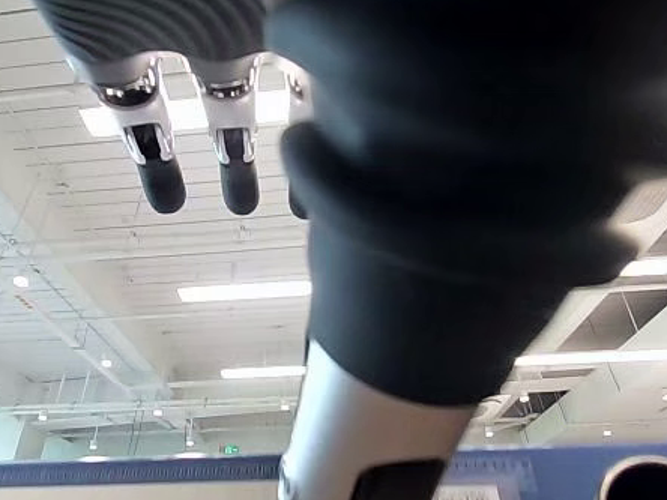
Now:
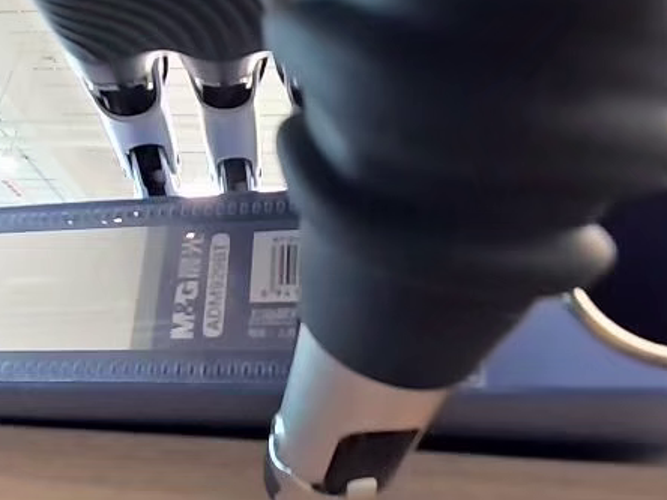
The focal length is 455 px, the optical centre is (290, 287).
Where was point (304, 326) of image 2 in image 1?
on the gripper
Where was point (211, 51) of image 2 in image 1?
on the gripper
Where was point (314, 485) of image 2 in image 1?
on the gripper
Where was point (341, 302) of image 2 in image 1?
on the gripper
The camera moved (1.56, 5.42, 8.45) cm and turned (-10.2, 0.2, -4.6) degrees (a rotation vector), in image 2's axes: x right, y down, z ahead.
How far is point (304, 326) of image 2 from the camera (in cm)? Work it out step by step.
Match in image 1: it moves with the camera, so can't triangulate
Estimated depth: about 7.7 cm
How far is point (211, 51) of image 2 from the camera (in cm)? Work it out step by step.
Match in image 1: it moves with the camera, so can't triangulate
Estimated depth: about 8.2 cm
